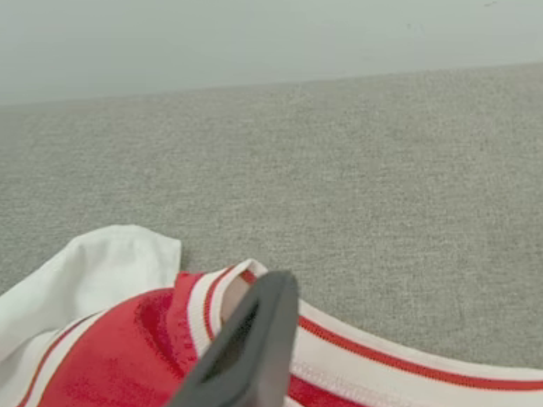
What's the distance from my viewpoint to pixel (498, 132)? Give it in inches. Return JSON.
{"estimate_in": 13.8}
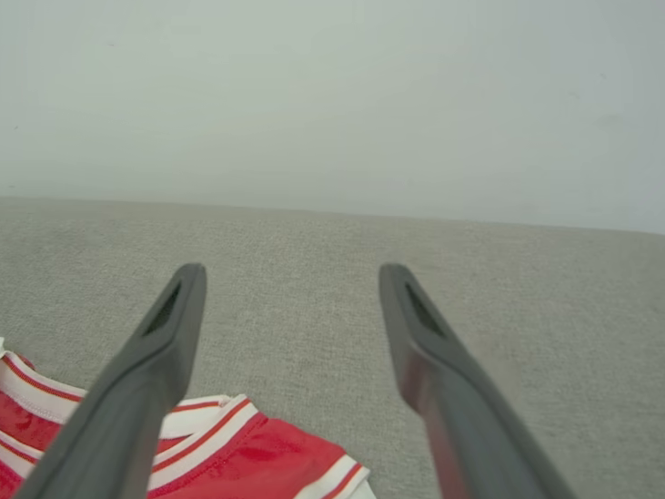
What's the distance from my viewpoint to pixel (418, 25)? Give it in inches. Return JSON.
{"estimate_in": 21.0}
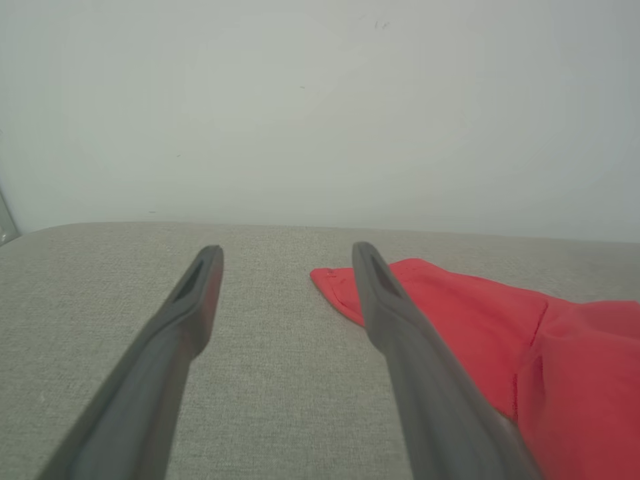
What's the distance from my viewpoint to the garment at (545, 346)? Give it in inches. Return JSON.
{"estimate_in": 8.2}
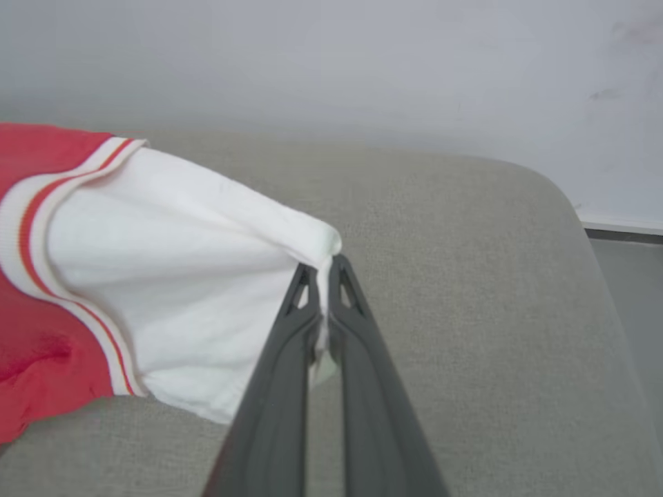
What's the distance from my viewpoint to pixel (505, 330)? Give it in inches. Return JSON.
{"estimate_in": 11.9}
